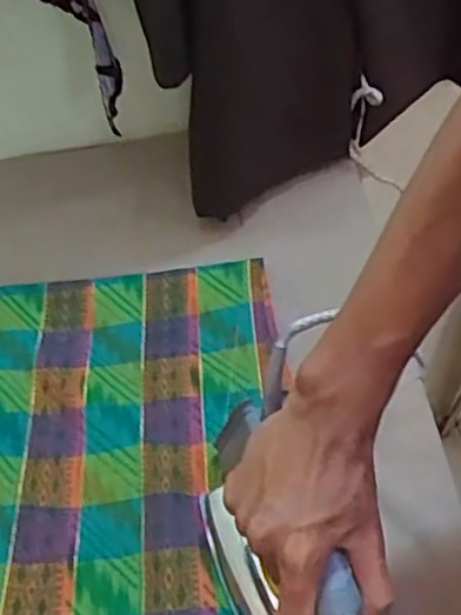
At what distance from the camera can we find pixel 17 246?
788 mm

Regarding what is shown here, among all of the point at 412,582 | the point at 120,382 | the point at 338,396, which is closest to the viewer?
the point at 338,396

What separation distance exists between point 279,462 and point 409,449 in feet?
0.541

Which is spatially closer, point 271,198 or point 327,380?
point 327,380

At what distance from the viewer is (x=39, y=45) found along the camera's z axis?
0.736 meters

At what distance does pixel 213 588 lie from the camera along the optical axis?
508 millimetres

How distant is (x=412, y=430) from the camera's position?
22.75 inches

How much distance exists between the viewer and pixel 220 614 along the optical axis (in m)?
0.500

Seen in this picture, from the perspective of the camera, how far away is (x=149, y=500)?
21.87 inches

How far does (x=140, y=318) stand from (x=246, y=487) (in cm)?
25.9

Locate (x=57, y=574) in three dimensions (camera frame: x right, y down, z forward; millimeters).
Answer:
(-117, 180, 525)

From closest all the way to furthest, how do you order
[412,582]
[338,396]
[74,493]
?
[338,396]
[412,582]
[74,493]

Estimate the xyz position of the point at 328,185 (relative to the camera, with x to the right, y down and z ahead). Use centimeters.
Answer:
(10.7, -13.3, 80.0)

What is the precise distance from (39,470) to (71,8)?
424 mm

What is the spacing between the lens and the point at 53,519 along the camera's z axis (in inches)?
21.66

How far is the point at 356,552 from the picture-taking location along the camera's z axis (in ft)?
1.427

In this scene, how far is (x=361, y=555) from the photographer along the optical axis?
43.5 cm

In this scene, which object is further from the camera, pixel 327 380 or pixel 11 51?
pixel 11 51

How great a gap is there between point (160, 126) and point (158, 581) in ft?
1.782

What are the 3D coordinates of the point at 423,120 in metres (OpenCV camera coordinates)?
(0.232, -0.225, 0.875)

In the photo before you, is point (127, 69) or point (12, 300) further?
point (127, 69)

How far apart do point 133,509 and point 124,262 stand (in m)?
0.296

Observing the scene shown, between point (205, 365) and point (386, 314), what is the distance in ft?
0.811
